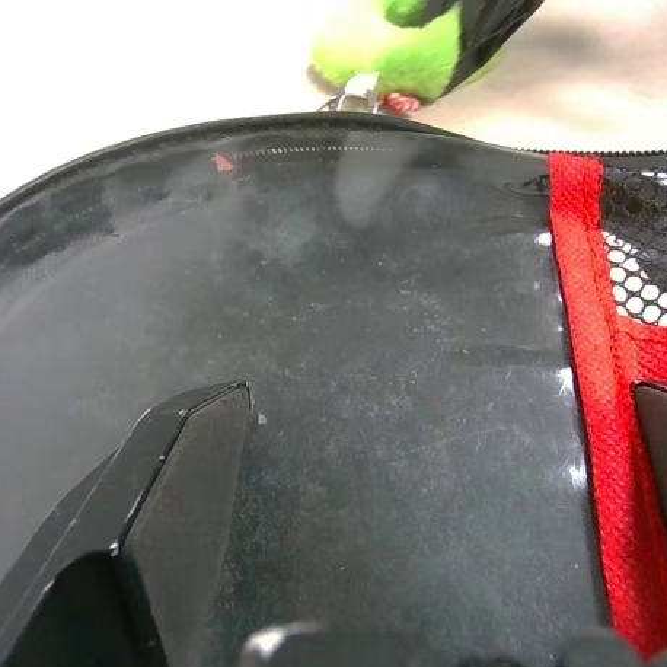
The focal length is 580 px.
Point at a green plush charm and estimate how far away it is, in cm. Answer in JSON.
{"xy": [425, 47], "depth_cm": 17.7}
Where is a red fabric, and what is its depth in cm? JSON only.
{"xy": [619, 350], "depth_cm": 10.7}
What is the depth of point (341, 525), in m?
0.099
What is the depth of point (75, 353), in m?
0.122
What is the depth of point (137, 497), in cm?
6.4
